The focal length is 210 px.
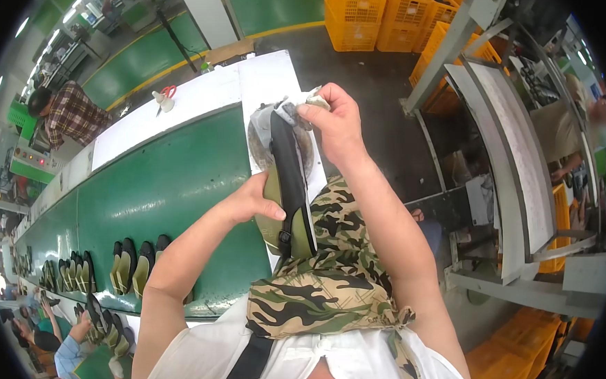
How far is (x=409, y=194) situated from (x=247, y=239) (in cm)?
125.4

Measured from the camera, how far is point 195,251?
33.0 cm

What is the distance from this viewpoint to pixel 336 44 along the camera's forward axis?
5.643 feet

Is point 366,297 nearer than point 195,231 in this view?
Yes

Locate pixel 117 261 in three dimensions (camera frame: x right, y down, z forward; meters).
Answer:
(-0.868, 0.332, 0.664)

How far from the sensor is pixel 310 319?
240 millimetres

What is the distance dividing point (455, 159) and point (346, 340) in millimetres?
1617

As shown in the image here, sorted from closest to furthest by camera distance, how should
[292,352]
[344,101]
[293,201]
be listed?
[292,352]
[344,101]
[293,201]

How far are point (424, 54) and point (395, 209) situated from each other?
176.8cm

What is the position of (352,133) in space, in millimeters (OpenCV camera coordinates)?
(66, -74, 272)

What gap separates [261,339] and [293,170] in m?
0.231

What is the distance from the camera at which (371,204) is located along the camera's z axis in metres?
0.313

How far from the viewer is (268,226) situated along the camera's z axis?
37.8cm

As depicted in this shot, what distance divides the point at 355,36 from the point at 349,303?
208.3 cm

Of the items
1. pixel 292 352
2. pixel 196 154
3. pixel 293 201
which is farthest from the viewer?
pixel 196 154

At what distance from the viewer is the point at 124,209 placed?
83.3 centimetres

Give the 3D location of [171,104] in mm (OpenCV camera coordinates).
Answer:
(-635, -414, 825)

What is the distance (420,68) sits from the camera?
1425 mm

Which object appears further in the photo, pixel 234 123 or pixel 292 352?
pixel 234 123

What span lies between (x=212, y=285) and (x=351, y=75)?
1.943m

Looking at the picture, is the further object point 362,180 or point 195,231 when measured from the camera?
point 195,231

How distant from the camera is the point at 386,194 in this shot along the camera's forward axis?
30.4 cm

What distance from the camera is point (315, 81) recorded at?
176.5 cm
